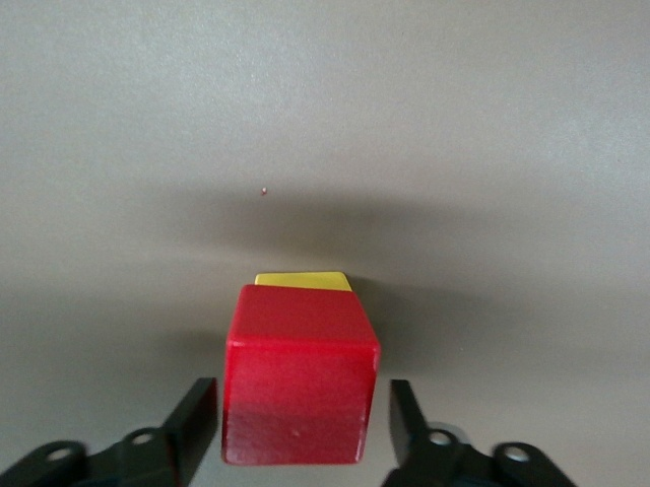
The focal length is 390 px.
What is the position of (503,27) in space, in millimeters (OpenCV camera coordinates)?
(91, -114, 203)

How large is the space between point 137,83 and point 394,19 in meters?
0.131

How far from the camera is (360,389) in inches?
5.51

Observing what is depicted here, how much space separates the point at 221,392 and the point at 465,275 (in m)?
0.164

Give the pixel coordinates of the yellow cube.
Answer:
(301, 281)

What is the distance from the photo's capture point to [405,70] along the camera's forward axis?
203 mm

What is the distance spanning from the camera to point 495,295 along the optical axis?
245 millimetres

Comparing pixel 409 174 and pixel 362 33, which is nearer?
pixel 362 33

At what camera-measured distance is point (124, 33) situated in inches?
7.26

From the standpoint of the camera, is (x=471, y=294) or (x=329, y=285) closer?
(x=329, y=285)

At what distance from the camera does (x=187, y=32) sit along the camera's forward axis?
0.187 meters

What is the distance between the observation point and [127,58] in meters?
0.187

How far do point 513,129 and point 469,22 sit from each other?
0.199 ft

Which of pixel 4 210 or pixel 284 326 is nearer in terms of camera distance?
pixel 284 326

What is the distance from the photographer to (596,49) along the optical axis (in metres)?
0.211

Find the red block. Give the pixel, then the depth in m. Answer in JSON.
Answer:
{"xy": [300, 375], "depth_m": 0.136}

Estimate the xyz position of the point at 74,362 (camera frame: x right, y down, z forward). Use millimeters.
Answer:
(-147, 67, 226)

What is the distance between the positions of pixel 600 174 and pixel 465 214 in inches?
3.36

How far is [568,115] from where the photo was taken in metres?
0.219
